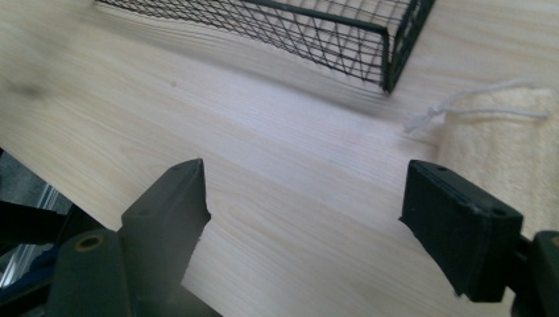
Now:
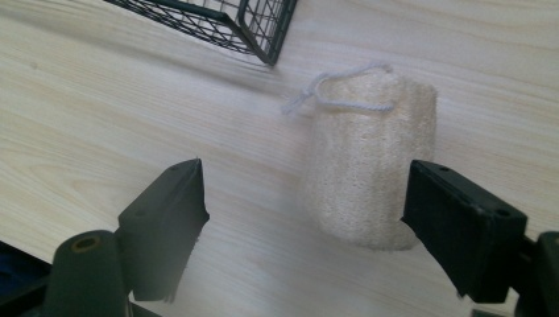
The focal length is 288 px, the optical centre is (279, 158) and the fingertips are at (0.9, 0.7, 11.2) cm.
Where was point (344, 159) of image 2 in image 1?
[492, 163]
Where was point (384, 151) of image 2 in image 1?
[540, 158]
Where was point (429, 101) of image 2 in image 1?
out of view
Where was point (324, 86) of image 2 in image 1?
[461, 102]
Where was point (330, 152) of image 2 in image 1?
[472, 158]
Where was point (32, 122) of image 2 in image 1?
[160, 128]
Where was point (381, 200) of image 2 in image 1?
[540, 207]
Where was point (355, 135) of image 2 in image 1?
[505, 141]
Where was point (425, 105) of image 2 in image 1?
out of view
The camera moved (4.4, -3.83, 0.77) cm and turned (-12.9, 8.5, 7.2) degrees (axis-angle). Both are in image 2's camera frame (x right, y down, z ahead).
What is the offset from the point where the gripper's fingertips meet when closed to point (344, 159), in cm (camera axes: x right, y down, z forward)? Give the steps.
Same point in image 1: (492, 163)
Lens distortion: small
Without the rotation = (492, 163) rotated by (12.9, -8.5, -7.2) degrees = (432, 77)
Shift in x = 432 − 344 = 88 px
Pixels from centre = 432 − 279 = 153 px
Depth = (focal length × move right − pixels from centre × move ahead) / shift = (288 × 4.4 − 153 × 0.77) / 88 = (1267.2 − 117.81) / 88 = 1149.39 / 88 = 13.1 cm
Right of the camera = (x − centre x) × depth / focal length = (344 − 279) × 13.1 / 288 = 3.0 cm
Down from the camera = (y − centre y) × depth / focal length = (159 − 158) × 13.1 / 288 = 0.0 cm
Offset = (right, down, depth) − fingertips = (3.0, 0.0, 13.1) − (0.9, 0.7, 11.2) = (2.1, -0.7, 1.9) cm
Would closing now pinch that exact spot? no
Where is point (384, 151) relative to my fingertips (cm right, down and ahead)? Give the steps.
Same point in image 1: (540, 158)
Lens distortion: small
Without the rotation = (540, 158) rotated by (12.9, -8.5, -7.2) degrees = (473, 68)
Shift in x = 473 − 384 = 89 px
Pixels from centre = 473 − 279 = 194 px
Depth = (focal length × move right − pixels from centre × move ahead) / shift = (288 × 4.4 − 194 × 0.77) / 89 = (1267.2 − 149.38) / 89 = 1117.82 / 89 = 12.6 cm
Right of the camera = (x − centre x) × depth / focal length = (384 − 279) × 12.6 / 288 = 4.6 cm
Down from the camera = (y − centre y) × depth / focal length = (151 − 158) × 12.6 / 288 = -0.3 cm
Offset = (right, down, depth) − fingertips = (4.6, -0.3, 12.6) − (0.9, 0.7, 11.2) = (3.7, -1.0, 1.4) cm
Would closing now pinch that exact spot? no
